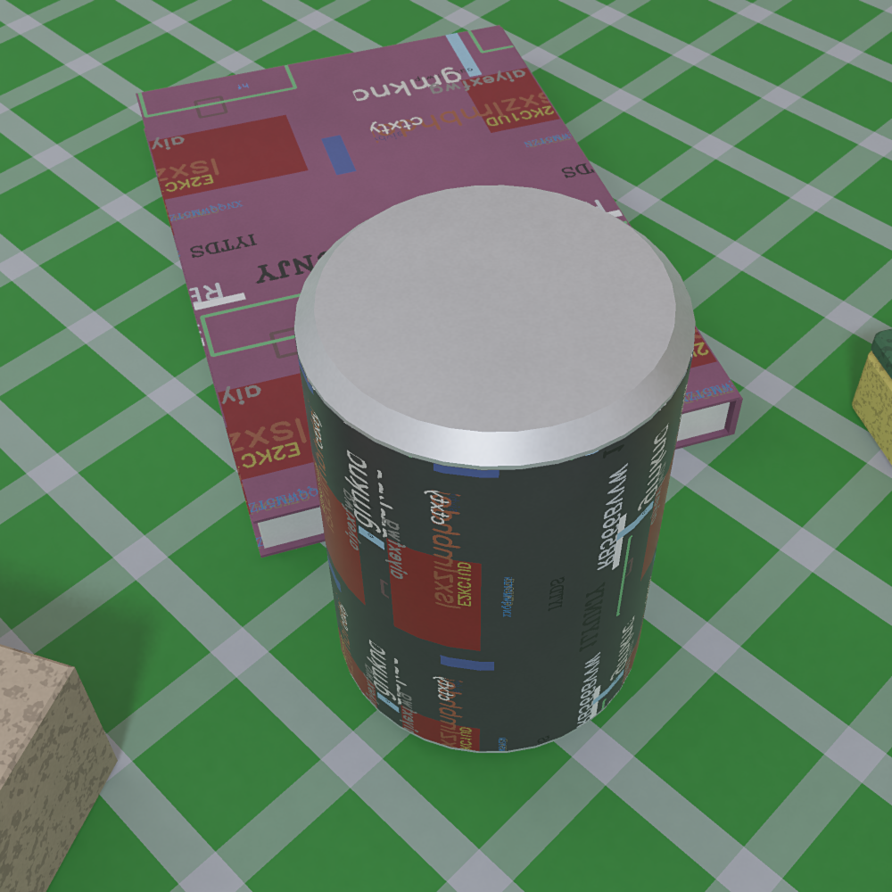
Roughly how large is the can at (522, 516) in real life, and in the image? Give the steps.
True size ≈ 12.5 cm
Endpoints: (473, 186), (555, 739)
Size in the image = √((555 − 473)² + (739 − 186)²) = 559 px
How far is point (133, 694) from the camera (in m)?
0.303
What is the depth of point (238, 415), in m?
0.340
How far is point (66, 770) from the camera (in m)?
0.267
